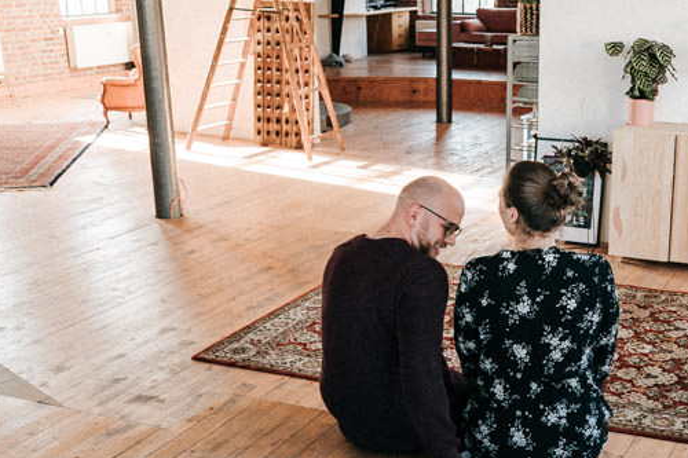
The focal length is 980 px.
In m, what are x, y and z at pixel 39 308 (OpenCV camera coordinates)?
(-1.65, 0.44, 5.61)

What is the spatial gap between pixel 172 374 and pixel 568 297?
2.53 meters

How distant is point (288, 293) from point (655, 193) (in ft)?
7.52

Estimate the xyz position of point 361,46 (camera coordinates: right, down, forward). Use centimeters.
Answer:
(29, -282, 1545)

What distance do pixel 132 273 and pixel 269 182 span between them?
2.55 metres

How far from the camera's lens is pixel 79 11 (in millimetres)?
15075

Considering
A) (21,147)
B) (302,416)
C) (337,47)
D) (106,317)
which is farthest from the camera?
(337,47)

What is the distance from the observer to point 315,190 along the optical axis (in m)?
8.24

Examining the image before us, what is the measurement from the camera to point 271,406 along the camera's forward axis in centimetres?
344

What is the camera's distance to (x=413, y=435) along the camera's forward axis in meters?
2.89

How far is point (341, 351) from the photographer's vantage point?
2.74 meters

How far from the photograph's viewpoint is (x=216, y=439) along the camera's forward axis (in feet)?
10.5

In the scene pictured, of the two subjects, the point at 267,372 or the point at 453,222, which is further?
the point at 267,372

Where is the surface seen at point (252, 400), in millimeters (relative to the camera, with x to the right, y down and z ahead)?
(-326, 622, 3587)

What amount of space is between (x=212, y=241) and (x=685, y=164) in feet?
10.4

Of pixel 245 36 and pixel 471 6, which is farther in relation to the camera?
pixel 471 6

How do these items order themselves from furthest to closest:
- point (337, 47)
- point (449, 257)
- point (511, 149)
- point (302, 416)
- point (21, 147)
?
point (337, 47)
point (21, 147)
point (511, 149)
point (449, 257)
point (302, 416)

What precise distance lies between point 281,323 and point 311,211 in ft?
7.99

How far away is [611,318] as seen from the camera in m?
2.68

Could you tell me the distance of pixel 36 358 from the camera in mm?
4893

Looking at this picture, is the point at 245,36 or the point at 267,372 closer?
the point at 267,372

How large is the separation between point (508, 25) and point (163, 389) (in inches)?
457

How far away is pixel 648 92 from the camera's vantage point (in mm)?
5996
